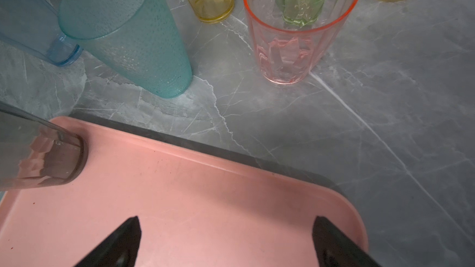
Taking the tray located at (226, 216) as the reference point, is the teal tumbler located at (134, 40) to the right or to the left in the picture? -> left
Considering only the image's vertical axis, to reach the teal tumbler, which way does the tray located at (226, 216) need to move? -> up
